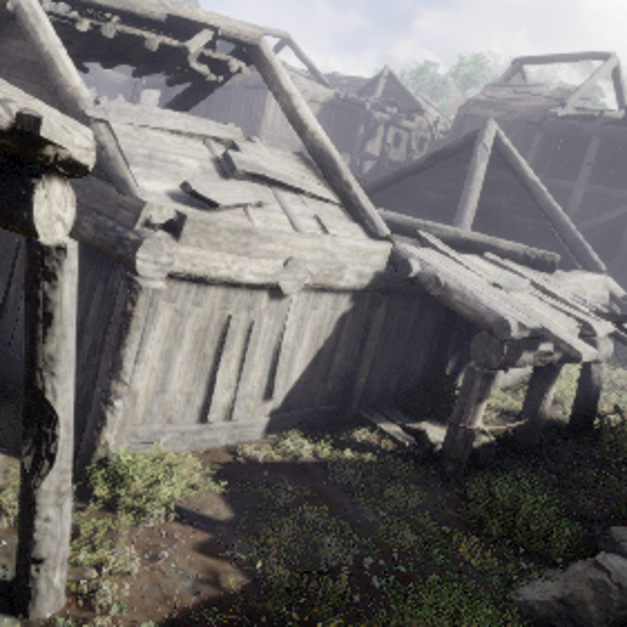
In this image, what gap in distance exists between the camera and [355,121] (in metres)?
41.6

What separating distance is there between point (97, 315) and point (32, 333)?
3.50 m

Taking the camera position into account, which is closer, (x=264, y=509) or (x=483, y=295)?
(x=264, y=509)

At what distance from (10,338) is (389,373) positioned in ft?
21.8

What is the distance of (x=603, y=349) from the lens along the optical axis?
1421 cm

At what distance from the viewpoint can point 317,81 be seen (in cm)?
4021

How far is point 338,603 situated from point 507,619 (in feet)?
6.16

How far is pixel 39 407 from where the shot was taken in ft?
18.8

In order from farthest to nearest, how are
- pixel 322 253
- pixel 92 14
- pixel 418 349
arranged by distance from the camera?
1. pixel 418 349
2. pixel 92 14
3. pixel 322 253

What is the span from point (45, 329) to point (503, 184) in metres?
17.4

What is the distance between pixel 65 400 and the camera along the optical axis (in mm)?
5787

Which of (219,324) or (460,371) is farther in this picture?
(460,371)

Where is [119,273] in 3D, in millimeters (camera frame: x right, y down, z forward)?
(-2494, -511, 8853)

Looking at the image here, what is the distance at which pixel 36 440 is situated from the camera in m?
5.79

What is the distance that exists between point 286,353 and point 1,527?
502cm

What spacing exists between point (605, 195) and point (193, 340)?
85.7 feet

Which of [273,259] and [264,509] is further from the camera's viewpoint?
[273,259]

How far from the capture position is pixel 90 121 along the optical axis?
9.47m

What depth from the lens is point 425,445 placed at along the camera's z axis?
11933mm

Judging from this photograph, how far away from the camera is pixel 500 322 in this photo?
35.7 ft

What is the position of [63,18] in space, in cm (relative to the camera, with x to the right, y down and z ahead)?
(-414, -485, 1135)

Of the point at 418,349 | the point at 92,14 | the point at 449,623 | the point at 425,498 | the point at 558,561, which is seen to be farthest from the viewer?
the point at 418,349

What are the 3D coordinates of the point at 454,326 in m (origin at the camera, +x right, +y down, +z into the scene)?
(2.63, 0.26, 14.16)
